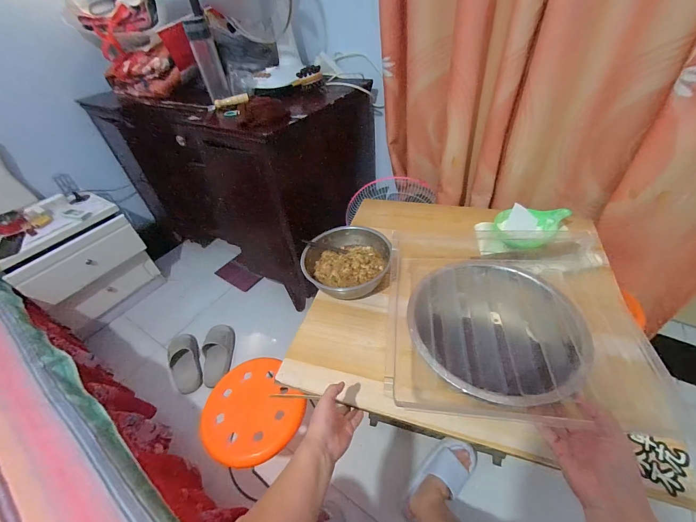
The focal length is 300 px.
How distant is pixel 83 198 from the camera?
52.84 inches

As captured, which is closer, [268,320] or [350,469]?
[350,469]

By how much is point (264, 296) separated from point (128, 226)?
82.1 centimetres

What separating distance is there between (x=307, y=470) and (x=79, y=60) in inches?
81.29

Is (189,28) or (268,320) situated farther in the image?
(268,320)

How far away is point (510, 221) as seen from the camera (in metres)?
0.817

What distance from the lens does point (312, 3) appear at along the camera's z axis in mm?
1132

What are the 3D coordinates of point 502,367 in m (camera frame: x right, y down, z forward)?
(0.240, 0.166, 0.464)

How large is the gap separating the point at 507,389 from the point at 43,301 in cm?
158.8

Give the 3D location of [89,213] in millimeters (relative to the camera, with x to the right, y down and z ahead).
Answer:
(-1063, -193, 1223)

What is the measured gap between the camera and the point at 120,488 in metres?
0.553

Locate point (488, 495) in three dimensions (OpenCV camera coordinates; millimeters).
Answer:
(413, 690, 877)

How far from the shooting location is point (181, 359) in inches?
48.18

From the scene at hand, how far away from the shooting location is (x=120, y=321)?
1.457 metres

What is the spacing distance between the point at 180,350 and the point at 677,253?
5.664 ft

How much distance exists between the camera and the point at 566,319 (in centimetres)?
51.0

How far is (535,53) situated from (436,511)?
46.44 inches

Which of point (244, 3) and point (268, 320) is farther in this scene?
point (268, 320)

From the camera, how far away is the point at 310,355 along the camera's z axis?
66.6 centimetres

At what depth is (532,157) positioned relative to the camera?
89.9cm

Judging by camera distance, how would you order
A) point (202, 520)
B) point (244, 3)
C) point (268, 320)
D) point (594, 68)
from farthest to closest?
point (268, 320) → point (244, 3) → point (594, 68) → point (202, 520)

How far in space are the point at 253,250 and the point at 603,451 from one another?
132.6cm

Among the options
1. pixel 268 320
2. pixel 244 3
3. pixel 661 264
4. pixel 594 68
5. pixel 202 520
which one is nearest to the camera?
pixel 202 520
